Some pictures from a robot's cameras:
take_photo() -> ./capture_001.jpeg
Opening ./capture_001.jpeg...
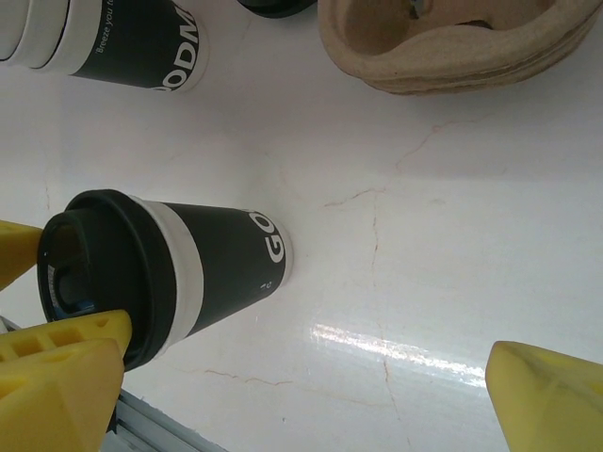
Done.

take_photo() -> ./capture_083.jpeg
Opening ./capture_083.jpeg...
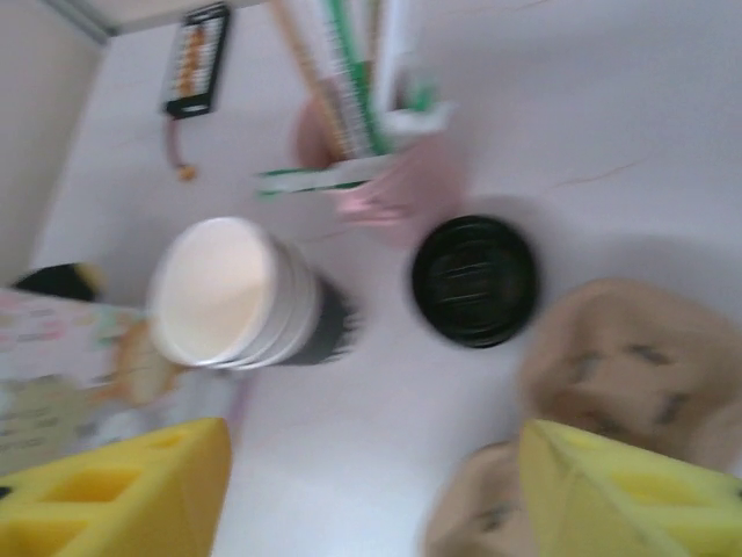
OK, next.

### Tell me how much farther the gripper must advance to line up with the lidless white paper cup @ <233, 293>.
about 17.5 cm

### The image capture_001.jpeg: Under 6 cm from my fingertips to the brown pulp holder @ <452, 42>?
no

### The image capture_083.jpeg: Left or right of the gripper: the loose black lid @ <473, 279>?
right

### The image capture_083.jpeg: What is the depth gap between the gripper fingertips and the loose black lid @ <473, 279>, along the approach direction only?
about 21.9 cm

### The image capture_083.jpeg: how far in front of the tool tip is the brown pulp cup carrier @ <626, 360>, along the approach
about 15.5 cm

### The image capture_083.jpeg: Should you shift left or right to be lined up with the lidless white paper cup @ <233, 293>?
left

